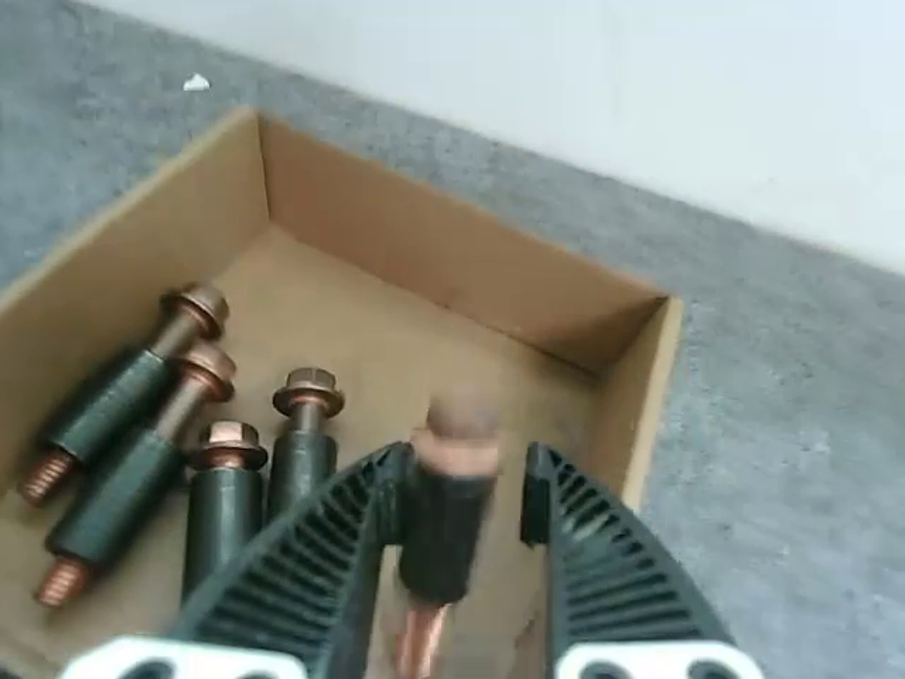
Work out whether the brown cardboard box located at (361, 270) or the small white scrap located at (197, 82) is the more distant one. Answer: the small white scrap
